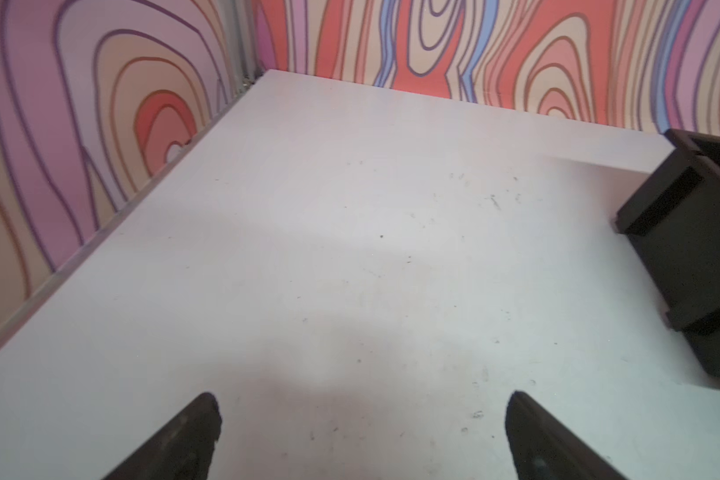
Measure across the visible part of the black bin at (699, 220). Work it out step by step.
True size: about 15.9 cm
Opposite edges: (699, 134), (699, 360)
Size in the image = 360 - 134 = 226 px
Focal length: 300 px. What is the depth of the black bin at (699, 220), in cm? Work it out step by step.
Depth = focal length * true size / size in the image = 300 * 15.9 / 226 = 21.1 cm
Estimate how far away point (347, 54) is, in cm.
44.9
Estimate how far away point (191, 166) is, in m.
0.286
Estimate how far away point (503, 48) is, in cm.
41.1
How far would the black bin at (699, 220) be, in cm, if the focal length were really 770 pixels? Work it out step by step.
Depth = focal length * true size / size in the image = 770 * 15.9 / 226 = 54.2 cm
